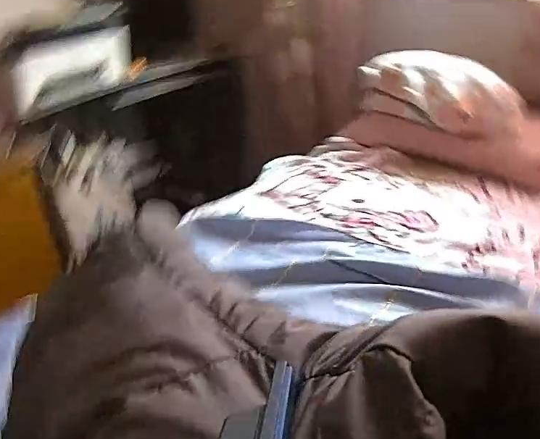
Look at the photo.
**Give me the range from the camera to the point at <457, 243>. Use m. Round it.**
0.68 m

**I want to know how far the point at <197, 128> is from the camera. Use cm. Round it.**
177 cm

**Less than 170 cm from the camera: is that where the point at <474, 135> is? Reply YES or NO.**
YES

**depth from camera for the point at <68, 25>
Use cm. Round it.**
123 cm

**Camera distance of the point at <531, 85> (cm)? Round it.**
108 cm

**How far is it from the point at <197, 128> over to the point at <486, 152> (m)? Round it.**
1.17 m

